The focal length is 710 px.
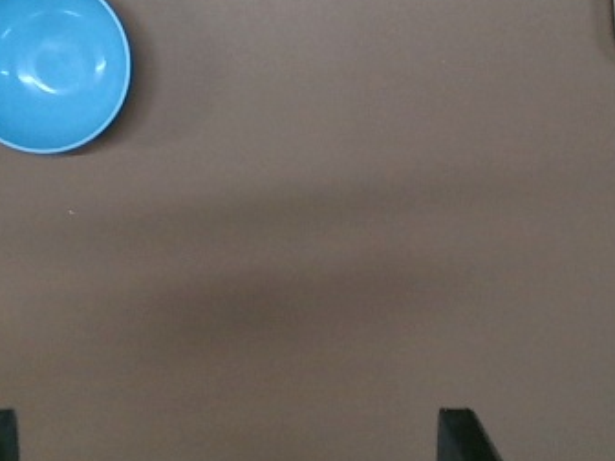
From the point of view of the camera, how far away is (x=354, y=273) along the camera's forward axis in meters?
0.604

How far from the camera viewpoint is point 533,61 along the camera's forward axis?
0.569m

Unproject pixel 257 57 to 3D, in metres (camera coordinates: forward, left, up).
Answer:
(0.558, 0.041, 0.139)

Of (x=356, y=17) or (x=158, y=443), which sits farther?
(x=158, y=443)

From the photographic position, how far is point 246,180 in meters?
0.582

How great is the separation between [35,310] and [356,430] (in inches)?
11.56

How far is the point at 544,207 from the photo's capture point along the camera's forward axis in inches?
23.53

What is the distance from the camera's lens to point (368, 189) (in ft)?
1.928

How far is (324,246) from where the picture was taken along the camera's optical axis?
597 millimetres

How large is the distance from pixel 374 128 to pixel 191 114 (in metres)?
0.149

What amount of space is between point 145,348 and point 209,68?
24.4 centimetres

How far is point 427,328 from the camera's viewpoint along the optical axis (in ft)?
2.028

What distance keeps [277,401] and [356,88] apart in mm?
276

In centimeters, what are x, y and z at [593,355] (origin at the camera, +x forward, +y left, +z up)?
(63.0, -24.4, -10.6)

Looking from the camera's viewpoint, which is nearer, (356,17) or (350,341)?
(356,17)

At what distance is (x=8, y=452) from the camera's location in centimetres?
14.9

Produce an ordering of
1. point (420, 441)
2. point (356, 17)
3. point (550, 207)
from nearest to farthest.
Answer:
point (356, 17) < point (550, 207) < point (420, 441)

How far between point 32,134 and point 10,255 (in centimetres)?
11.3

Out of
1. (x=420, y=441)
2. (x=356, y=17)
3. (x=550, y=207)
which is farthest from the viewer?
(x=420, y=441)

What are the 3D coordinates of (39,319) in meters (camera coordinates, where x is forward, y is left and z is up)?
(0.602, 0.228, -0.075)

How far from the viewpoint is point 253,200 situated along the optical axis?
1.921 feet

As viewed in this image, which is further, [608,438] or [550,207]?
[608,438]

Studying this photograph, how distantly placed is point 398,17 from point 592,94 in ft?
0.560
